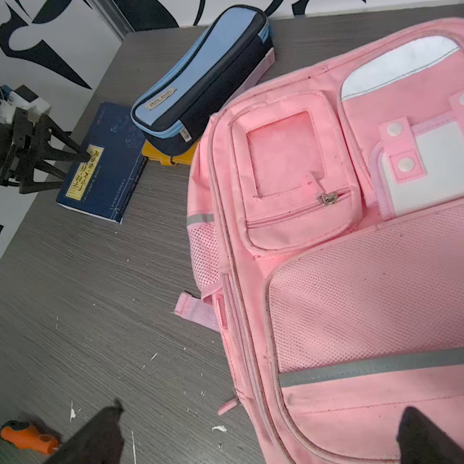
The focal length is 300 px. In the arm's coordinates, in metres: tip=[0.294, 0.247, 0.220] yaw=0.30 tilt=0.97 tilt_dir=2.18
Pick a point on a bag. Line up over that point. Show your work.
Bag: at (221, 67)
Where the gripper would land: (335, 406)
Offset right in the picture ≈ -0.114 m
Offset up in the picture ≈ 0.376 m
Picture right, in the arm's axes = (cos(yaw), sin(yaw)) = (cos(0.30), sin(0.30)) = (0.955, 0.296)
Picture up, in the arm's axes = (-sin(yaw), cos(yaw)) = (-0.296, 0.955)
Move = offset right · picture right + offset up · picture up = -0.114 · (0.955, 0.296) + 0.376 · (-0.296, 0.955) = (-0.220, 0.325) m
Goal = tip + move = (0.294, 0.247) + (-0.220, 0.325) = (0.074, 0.572) m
Distance to move = √((-0.220)² + 0.325²) = 0.392 m
Lined up before moving (within 0.02 m)? 0.392 ≥ 0.02, so no
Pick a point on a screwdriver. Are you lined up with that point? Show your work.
Screwdriver: at (17, 432)
Where the gripper would land: (335, 406)
Offset right in the picture ≈ -0.397 m
Offset up in the picture ≈ -0.031 m
Picture right, in the arm's axes = (cos(yaw), sin(yaw)) = (cos(0.30), sin(0.30)) = (0.955, 0.296)
Picture up, in the arm's axes = (-sin(yaw), cos(yaw)) = (-0.296, 0.955)
Move = offset right · picture right + offset up · picture up = -0.397 · (0.955, 0.296) + (-0.031) · (-0.296, 0.955) = (-0.370, -0.147) m
Goal = tip + move = (0.294, 0.247) + (-0.370, -0.147) = (-0.076, 0.100) m
Distance to move = √((-0.370)² + (-0.147)²) = 0.398 m
Lined up (within 0.02 m)? 0.398 ≥ 0.02, so no
